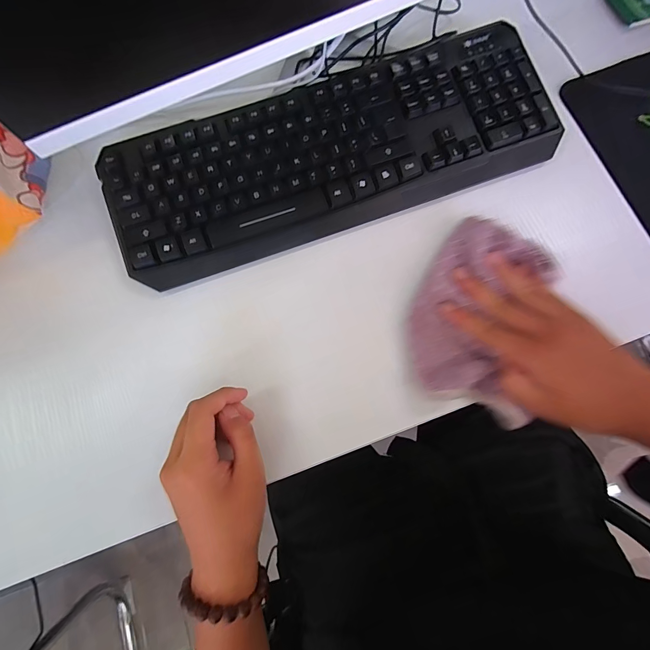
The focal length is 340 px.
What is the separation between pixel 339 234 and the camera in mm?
337

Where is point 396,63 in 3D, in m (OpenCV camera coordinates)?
(0.069, -0.256, 0.336)

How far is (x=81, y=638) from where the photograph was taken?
3.113 ft

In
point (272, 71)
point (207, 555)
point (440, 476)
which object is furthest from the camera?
point (440, 476)

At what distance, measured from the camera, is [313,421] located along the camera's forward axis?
1.060ft

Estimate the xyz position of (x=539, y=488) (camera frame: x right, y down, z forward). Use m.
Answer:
(0.267, 0.203, 0.429)

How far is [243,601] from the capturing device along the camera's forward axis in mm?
250

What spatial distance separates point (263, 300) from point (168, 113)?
223mm

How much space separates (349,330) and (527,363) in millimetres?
155

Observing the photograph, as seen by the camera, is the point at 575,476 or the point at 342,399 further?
the point at 575,476

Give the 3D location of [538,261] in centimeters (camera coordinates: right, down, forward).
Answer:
(18.6, -5.5, 30.0)

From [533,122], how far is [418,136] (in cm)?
11.2

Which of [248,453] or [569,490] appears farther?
[569,490]

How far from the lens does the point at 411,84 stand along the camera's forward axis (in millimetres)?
336

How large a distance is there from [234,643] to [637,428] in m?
0.34

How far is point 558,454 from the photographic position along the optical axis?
45.8 cm

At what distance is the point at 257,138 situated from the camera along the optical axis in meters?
0.33

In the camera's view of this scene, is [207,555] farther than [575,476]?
No

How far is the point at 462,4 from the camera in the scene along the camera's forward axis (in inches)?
14.81

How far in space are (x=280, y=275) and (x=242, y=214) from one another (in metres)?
0.07

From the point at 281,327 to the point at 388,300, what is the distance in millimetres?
106

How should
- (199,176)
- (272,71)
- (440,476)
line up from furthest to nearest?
(440,476)
(272,71)
(199,176)

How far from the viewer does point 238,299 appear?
12.69 inches
